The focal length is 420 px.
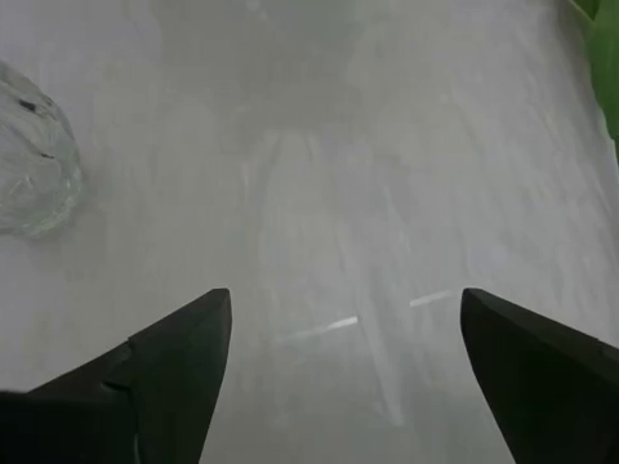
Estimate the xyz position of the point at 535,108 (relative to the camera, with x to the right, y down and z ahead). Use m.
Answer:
(0.101, -0.055, 0.185)

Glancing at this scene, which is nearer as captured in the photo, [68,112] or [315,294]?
[315,294]

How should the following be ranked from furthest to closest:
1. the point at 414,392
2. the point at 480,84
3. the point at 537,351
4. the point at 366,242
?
the point at 480,84 → the point at 366,242 → the point at 414,392 → the point at 537,351

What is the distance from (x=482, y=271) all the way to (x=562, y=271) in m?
0.031

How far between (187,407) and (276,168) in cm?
11.8

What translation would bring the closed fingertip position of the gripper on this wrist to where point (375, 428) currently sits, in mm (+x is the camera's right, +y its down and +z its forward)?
(12, 48, 32)

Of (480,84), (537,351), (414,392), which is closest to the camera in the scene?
(537,351)

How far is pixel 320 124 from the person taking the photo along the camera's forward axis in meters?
0.186

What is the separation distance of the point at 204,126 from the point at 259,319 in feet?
0.297

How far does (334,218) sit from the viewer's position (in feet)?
0.556

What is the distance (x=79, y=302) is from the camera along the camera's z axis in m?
0.160

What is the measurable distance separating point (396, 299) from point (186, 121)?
12.1cm

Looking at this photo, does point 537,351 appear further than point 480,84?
No

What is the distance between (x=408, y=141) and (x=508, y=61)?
0.067m

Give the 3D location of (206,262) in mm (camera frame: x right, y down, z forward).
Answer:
(-41, 12, 165)

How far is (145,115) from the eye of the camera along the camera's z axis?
190mm

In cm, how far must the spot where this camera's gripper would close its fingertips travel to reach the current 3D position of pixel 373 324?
4.9

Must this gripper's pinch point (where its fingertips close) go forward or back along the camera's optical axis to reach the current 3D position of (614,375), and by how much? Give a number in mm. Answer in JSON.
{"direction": "back", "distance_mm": 46}

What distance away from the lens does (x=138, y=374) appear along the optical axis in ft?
0.201

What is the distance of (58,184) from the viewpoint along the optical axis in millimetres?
152

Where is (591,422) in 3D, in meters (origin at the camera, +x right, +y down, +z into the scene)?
(0.043, 0.029, 0.063)

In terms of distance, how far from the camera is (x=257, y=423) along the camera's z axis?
0.143m

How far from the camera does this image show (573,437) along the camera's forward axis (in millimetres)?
67

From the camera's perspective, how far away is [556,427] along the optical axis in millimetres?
71

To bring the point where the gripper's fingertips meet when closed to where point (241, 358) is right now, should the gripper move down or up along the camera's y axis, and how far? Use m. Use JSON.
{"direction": "down", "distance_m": 0.027}

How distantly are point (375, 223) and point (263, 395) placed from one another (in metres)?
0.078
